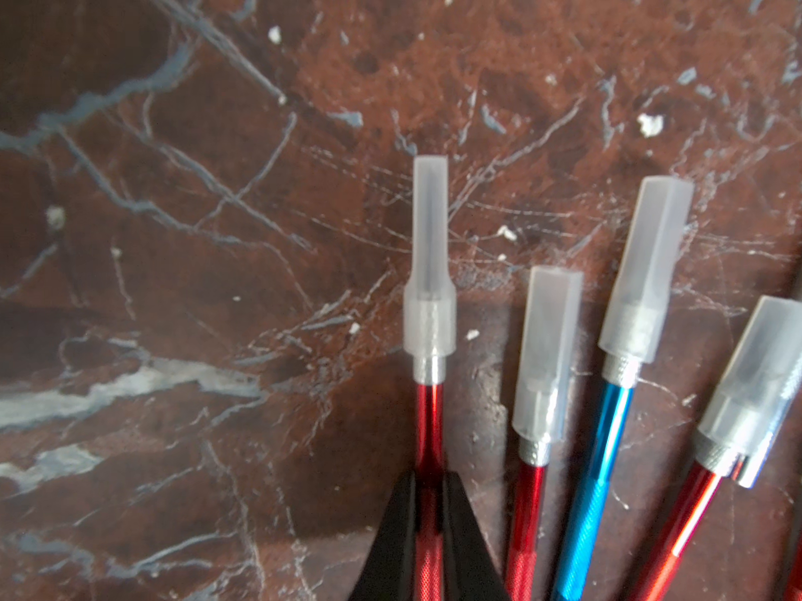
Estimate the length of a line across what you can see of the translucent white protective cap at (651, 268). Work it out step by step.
Actual size: about 1.2 cm
Opposite edges: (621, 260), (672, 274)
Size in the image = sqrt((672 - 621)^2 + (274 - 260)^2) = 53 px
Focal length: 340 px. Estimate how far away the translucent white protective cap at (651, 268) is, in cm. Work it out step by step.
Distance = focal length * actual size / size in the image = 340 * 1.2 / 53 = 7.7 cm
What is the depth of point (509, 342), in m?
0.090
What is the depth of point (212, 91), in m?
0.071
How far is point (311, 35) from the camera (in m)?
0.071
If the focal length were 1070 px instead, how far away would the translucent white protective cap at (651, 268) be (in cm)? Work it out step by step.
Distance = focal length * actual size / size in the image = 1070 * 1.2 / 53 = 24.2 cm
